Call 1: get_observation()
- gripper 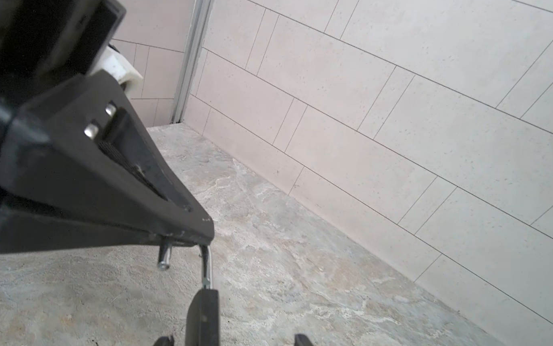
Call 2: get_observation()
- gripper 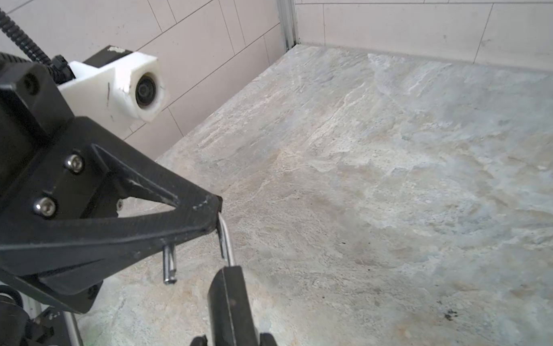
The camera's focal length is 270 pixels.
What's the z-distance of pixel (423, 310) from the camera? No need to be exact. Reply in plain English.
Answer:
29cm or so.
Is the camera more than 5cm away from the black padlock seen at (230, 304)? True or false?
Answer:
True.
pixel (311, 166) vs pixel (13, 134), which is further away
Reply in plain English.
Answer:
Pixel (311, 166) is the farther one.
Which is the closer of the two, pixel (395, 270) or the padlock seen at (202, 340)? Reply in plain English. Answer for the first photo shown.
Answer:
The padlock seen at (202, 340) is nearer the lens.
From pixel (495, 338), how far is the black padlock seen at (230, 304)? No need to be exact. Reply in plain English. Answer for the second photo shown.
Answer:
That's roughly 29cm.
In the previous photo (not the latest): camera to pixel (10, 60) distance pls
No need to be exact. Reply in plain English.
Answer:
6cm or so.
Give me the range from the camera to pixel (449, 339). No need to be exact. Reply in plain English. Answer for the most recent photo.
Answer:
Approximately 27cm.
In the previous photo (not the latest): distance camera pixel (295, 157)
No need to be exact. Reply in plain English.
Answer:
Estimated at 71cm.
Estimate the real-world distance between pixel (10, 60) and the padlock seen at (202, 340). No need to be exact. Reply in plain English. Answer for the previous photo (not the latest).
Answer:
It's about 10cm.
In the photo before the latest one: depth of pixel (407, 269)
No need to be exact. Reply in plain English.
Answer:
Maybe 66cm.
